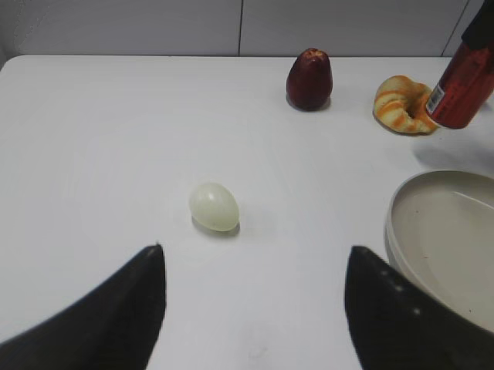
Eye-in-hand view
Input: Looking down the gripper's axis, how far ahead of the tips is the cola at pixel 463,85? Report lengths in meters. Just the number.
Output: 0.309
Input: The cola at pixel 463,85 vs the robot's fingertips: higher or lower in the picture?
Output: higher
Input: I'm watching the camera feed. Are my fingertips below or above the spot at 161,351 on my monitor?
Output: above
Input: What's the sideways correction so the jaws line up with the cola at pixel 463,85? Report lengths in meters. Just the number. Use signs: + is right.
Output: 0.221
